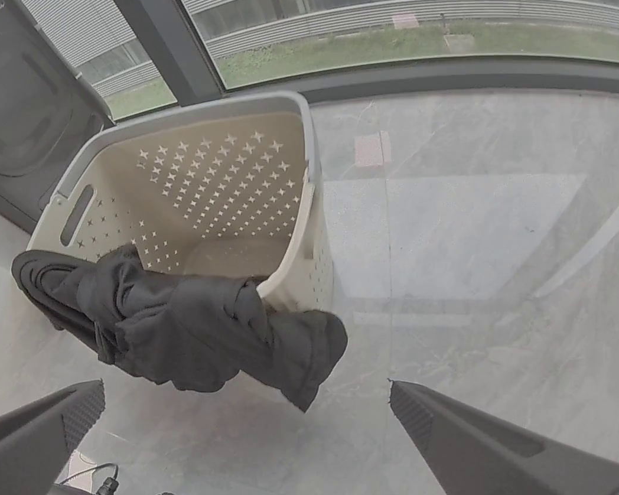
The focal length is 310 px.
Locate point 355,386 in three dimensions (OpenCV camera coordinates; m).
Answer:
(0.083, 0.233, 0.506)

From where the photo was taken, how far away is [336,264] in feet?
2.036

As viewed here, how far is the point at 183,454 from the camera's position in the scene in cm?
48.1

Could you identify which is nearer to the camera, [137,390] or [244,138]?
[244,138]

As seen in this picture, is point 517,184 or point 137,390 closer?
point 137,390

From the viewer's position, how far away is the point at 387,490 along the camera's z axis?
41.6 cm

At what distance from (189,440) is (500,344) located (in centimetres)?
57.7

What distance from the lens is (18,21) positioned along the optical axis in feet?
1.138

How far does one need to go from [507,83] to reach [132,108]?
124.4 cm

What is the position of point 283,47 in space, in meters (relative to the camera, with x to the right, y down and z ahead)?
(-0.053, -0.575, 0.784)

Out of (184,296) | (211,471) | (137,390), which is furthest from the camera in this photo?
(137,390)

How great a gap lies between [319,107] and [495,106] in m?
0.496

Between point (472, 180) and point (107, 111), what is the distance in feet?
2.994

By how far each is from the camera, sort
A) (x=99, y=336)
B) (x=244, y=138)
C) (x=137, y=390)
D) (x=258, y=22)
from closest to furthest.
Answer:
(x=99, y=336) → (x=244, y=138) → (x=137, y=390) → (x=258, y=22)

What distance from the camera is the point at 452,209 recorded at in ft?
2.067

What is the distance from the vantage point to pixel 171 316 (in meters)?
0.241

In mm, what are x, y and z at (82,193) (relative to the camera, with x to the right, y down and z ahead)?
(-356, -85, 397)

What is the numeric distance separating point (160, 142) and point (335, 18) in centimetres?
61.8

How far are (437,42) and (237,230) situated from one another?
757 mm

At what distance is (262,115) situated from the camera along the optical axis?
1.190 ft

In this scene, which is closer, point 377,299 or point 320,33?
point 377,299

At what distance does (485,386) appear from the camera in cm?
46.6

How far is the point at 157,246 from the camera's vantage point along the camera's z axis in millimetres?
573
